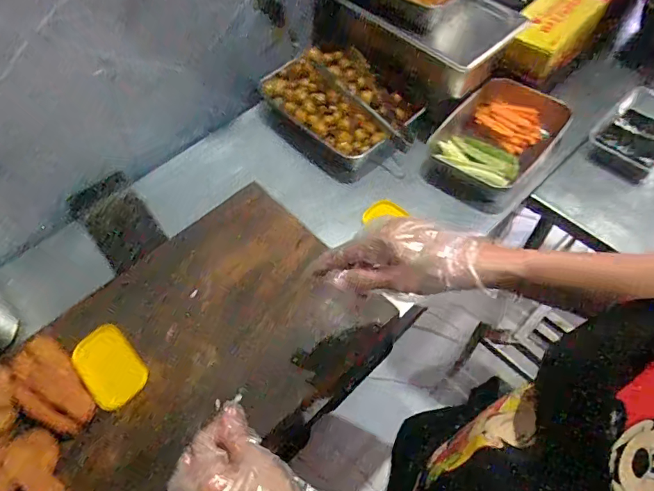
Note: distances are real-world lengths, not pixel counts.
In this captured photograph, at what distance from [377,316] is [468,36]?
1.663 ft

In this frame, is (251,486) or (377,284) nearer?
(251,486)

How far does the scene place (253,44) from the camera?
775 mm

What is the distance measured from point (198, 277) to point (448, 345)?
985 mm

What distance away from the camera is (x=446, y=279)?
37.0 centimetres

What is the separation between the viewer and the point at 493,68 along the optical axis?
0.76m

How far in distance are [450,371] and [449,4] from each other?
105.4cm

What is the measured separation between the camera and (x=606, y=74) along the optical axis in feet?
2.77

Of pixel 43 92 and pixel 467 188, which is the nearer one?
pixel 43 92

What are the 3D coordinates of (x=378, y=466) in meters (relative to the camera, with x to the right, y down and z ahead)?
(0.144, 0.617, 1.248)

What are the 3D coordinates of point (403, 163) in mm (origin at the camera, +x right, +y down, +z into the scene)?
(123, -132, 716)

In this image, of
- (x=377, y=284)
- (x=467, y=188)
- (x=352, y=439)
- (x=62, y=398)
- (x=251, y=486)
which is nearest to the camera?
(x=251, y=486)

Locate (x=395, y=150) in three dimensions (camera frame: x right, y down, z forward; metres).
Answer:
(0.109, -0.152, 0.713)

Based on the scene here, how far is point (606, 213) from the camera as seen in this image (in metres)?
0.69

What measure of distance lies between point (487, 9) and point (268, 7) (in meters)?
0.36

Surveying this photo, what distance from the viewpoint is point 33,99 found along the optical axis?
0.57 metres

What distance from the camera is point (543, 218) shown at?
0.71m

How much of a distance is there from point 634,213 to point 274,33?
2.145 ft

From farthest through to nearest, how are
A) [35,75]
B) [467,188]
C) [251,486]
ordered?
[467,188] > [35,75] > [251,486]

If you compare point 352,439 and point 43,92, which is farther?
point 352,439

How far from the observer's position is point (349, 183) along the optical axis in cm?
75.4

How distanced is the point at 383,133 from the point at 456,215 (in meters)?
0.18

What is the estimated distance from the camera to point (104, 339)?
0.55 metres
